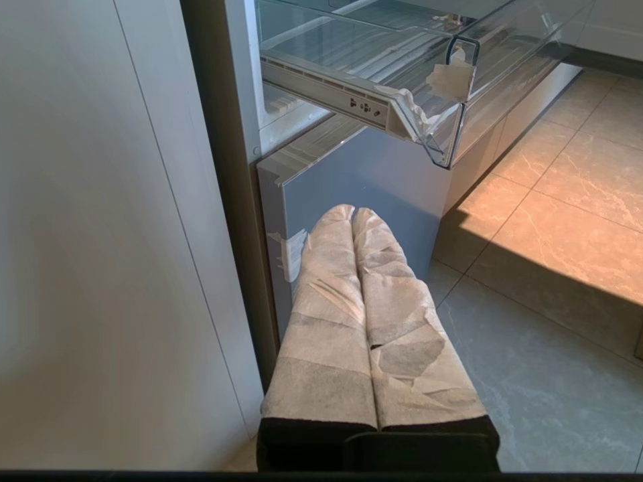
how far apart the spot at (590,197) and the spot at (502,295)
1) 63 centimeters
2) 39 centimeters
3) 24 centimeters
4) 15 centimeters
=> 1) 63 centimeters
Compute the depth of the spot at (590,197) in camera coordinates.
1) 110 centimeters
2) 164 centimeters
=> 2) 164 centimeters
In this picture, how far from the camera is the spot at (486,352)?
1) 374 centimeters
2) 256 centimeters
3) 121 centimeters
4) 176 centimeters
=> 3) 121 centimeters
